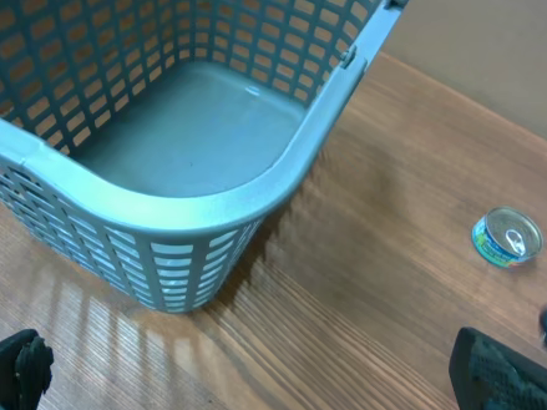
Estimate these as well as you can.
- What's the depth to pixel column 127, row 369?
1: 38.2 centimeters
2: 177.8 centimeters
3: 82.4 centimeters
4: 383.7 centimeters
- 1
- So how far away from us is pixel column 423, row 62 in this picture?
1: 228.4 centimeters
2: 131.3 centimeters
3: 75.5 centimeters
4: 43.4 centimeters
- 3
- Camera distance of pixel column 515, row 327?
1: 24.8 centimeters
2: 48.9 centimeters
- 2
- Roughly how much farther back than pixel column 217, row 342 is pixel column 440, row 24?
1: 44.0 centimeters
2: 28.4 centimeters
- 2
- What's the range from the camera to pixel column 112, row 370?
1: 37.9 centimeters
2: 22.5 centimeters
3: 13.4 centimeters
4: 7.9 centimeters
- 1
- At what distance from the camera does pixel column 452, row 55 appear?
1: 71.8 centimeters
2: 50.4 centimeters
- 1
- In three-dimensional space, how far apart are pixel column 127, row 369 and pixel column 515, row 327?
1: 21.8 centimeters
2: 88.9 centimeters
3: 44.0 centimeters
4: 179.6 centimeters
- 3
